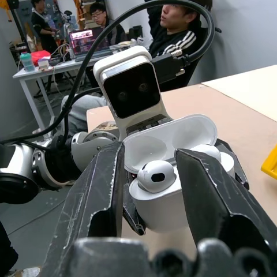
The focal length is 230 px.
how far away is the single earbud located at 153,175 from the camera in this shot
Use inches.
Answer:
I'd estimate 4.8 inches.
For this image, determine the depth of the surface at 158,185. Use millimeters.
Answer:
120 millimeters, roughly.
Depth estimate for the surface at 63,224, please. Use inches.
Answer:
That's 2.2 inches.
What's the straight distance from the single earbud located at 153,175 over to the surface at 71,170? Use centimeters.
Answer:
Straight line: 20.0 centimeters.
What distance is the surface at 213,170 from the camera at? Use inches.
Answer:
It's about 2.9 inches away.
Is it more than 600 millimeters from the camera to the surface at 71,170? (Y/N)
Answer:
N
